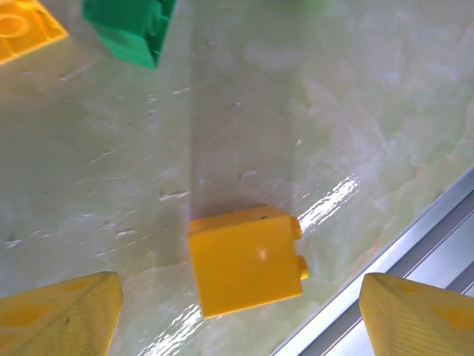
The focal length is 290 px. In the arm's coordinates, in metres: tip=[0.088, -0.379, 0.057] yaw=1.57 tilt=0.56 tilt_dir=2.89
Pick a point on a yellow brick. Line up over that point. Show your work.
Yellow brick: at (244, 259)
Going straight down, the gripper lands at: (236, 260)
Offset right in the image ≈ 0.003 m
Offset up in the image ≈ 0.000 m
Image right, in the arm's axes = (cos(yaw), sin(yaw)) = (cos(1.57), sin(1.57)) = (0.001, 1.000)
Image up, in the arm's axes = (-sin(yaw), cos(yaw)) = (-1.000, 0.001)
Move = offset right × image right + offset up × image up = 0.003 × (0.001, 1.000) + 0.000 × (-1.000, 0.001) = (0.000, 0.003) m
New position = tip + move = (0.088, -0.379) + (0.000, 0.003) = (0.088, -0.376) m
Length of the move = √(0.000² + 0.003²) = 0.003 m
Already lined up (within 0.02 m)? 0.003 < 0.02, so yes
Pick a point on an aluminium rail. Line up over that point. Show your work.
Aluminium rail: at (415, 252)
Going straight down, the gripper lands at: (236, 260)
Offset right in the image ≈ 0.097 m
Offset up in the image ≈ -0.006 m, after correcting for the viewing angle (in raw pixels, the point is above the landing spot)
Image right, in the arm's axes = (cos(yaw), sin(yaw)) = (cos(1.57), sin(1.57)) = (0.001, 1.000)
Image up, in the arm's axes = (-sin(yaw), cos(yaw)) = (-1.000, 0.001)
Move = offset right × image right + offset up × image up = 0.097 × (0.001, 1.000) + (-0.006) × (-1.000, 0.001) = (0.006, 0.097) m
New position = tip + move = (0.088, -0.379) + (0.006, 0.097) = (0.094, -0.282) m
Length of the move = √(0.006² + 0.097²) = 0.097 m
Already lined up (within 0.02 m)? 0.097 ≥ 0.02, so no
